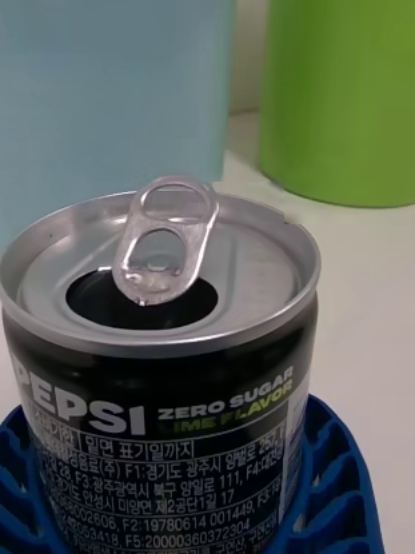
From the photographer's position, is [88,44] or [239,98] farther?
[239,98]

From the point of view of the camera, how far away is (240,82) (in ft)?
1.727

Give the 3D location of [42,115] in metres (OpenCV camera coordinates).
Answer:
(-0.075, -0.073, 0.228)

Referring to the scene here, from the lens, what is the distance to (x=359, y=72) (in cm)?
32.5

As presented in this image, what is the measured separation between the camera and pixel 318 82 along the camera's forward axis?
340 millimetres

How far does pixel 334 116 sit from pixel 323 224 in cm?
7.2

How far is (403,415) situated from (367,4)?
0.232 m

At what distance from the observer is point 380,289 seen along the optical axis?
0.299 metres

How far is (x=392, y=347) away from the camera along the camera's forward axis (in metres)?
0.259

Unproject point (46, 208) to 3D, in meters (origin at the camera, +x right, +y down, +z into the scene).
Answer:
(-0.081, -0.034, 0.258)

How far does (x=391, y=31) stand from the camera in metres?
0.308

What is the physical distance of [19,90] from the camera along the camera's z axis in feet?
0.729

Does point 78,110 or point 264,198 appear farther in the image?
point 264,198

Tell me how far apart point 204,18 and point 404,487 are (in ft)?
0.678

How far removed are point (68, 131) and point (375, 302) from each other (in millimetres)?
182

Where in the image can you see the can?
(164,386)

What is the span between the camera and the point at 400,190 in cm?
37.1

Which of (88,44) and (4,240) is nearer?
(88,44)
